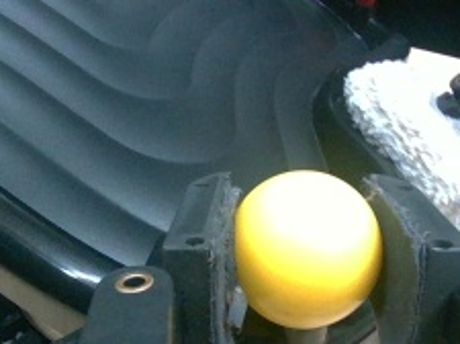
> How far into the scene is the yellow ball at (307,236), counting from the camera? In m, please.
Somewhere near 0.082 m.
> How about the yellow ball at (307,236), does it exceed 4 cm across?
No
